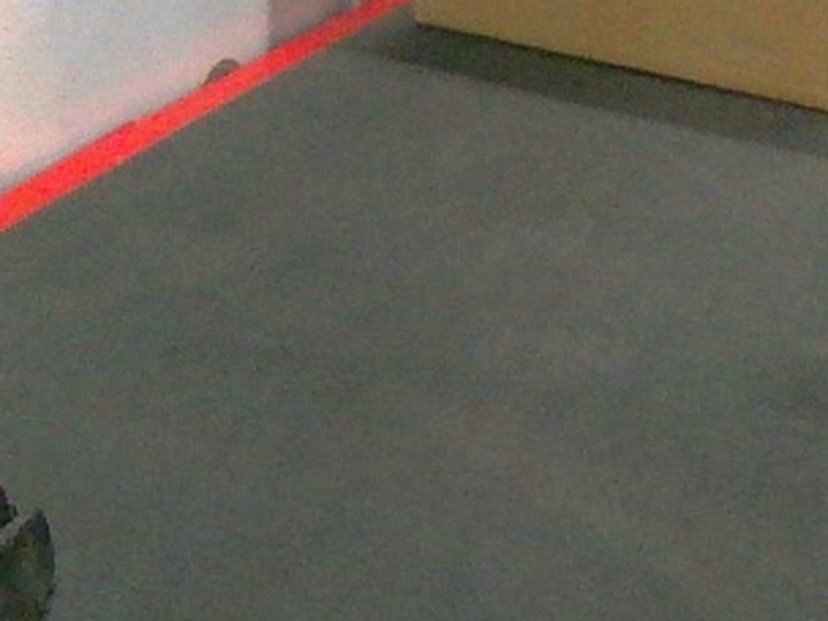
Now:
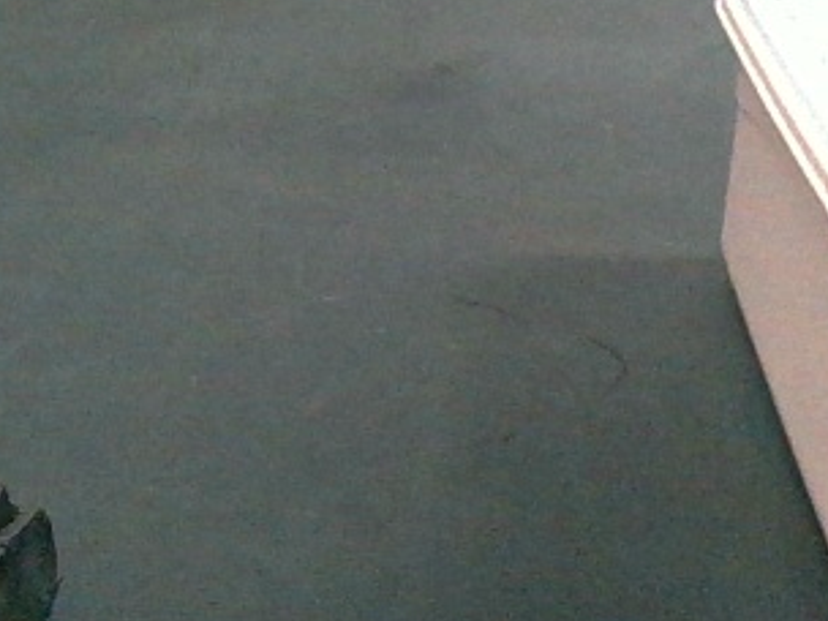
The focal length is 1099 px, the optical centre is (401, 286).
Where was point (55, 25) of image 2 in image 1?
[417, 198]
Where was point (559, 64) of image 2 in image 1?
out of view
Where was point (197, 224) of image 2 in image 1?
[500, 567]
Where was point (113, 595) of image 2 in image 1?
out of view
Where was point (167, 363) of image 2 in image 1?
out of view
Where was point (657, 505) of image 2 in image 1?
out of view
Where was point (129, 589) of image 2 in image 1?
out of view
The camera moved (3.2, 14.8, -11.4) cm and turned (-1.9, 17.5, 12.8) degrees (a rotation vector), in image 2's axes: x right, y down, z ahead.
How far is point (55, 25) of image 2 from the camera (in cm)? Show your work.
Same point in image 1: (417, 198)
Lens distortion: small
Without the rotation = (417, 198) rotated by (1.9, -17.5, -12.8) degrees = (49, 194)
Disparity in y = 194 − 25 = 169 px
Pixels from centre = 194 − 286 = -92 px
Depth = (focal length × move down − pixels from centre × move ahead) / disparity = (1099 × 14.8 − (-92) × (-11.4)) / 169 = (16265.2 − 1048.8) / 169 = 15216.4 / 169 = 90.0 cm
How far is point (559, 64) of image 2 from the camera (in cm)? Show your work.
Same point in image 1: out of view, so can't triangulate
Estimated depth ≈ 84.2 cm
